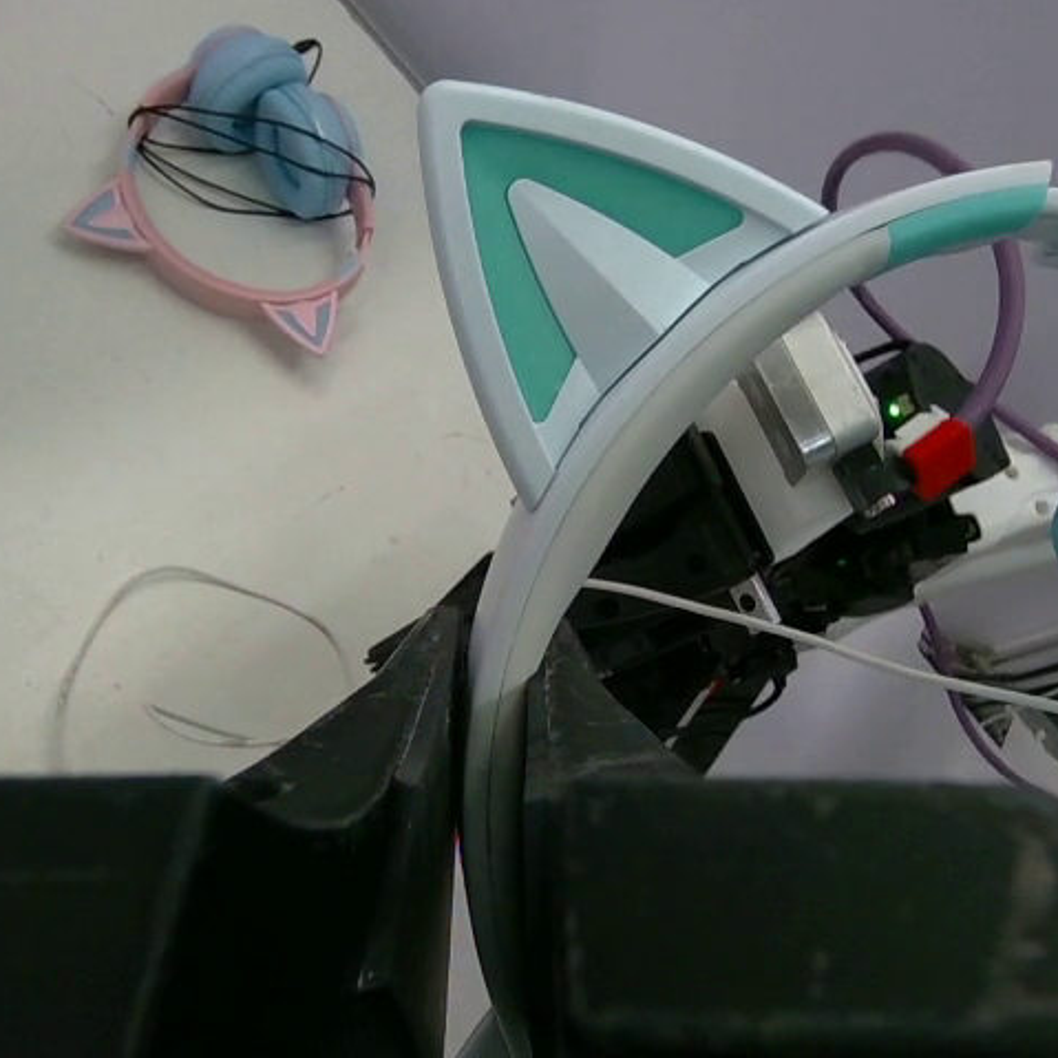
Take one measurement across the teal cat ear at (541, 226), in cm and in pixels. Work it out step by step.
Actual size ≈ 4.0 cm
Edge pixels: (420, 107), (655, 338)
Apparent size = √((655 - 420)² + (338 - 107)²) = 330 px
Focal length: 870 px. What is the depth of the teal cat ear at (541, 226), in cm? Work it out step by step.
Depth = focal length · actual size / apparent size = 870 · 4.0 / 330 = 10.5 cm
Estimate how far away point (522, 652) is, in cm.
11.0
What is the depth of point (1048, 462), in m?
0.419
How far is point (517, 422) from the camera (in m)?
0.108
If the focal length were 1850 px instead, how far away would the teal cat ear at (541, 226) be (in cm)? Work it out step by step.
Depth = focal length · actual size / apparent size = 1850 · 4.0 / 330 = 22.4 cm
